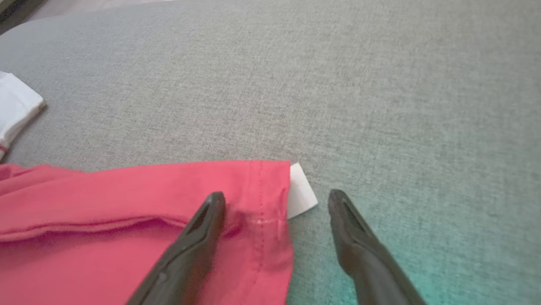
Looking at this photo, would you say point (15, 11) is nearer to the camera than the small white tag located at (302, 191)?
Nope.
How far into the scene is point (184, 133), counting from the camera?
6.3in.
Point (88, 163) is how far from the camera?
6.7in.
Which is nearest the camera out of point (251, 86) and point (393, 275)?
Point (393, 275).
